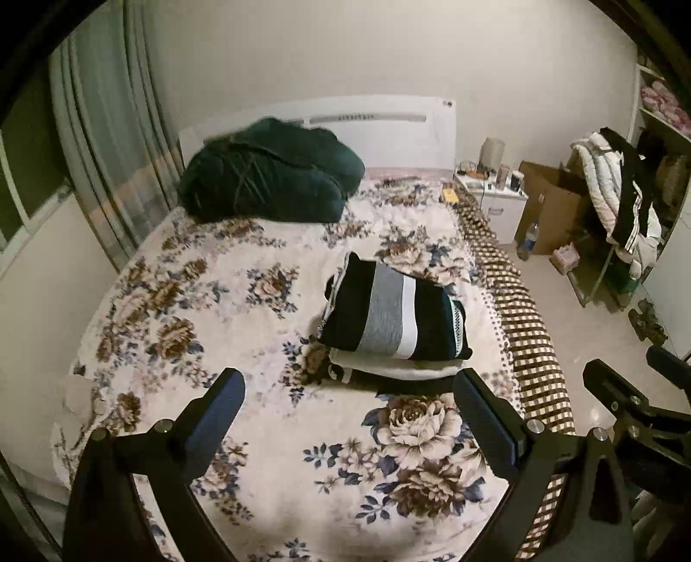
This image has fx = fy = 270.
Q: Which one is deeper in the image, the brown checked blanket at (x=531, y=328) or the spot at (x=281, y=127)?
A: Out of the spot at (x=281, y=127) and the brown checked blanket at (x=531, y=328), the one further from the camera is the spot at (x=281, y=127).
Q: Give the 3D distance separating the spot at (x=564, y=350) and the white nightstand at (x=496, y=199). [centimetres] Roughly is fine.
A: The direct distance between the spot at (x=564, y=350) and the white nightstand at (x=496, y=199) works out to 98 centimeters.
Q: Which sits further from the lens, the spot at (x=529, y=196) or the spot at (x=295, y=302)?
A: Given the spot at (x=295, y=302) and the spot at (x=529, y=196), the farther one from the lens is the spot at (x=529, y=196).
Q: Work out how much farther the spot at (x=495, y=178) lies from the camera than the floral bedspread at (x=215, y=302) does. [centimetres] Roughly is fine.
A: The depth of the spot at (x=495, y=178) exceeds that of the floral bedspread at (x=215, y=302) by 61 centimeters.
